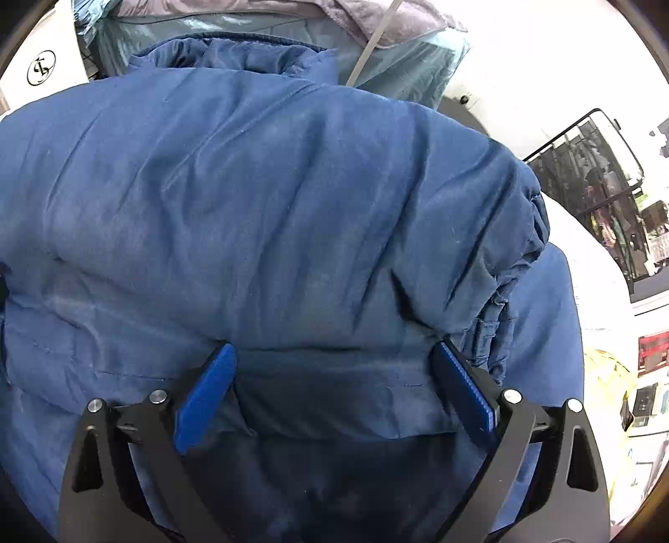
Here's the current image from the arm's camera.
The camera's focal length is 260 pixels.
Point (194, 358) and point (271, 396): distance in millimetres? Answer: 37mm.
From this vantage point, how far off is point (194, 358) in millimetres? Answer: 93mm.
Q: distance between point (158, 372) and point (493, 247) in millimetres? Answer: 151mm.
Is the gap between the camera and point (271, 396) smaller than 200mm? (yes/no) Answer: Yes.
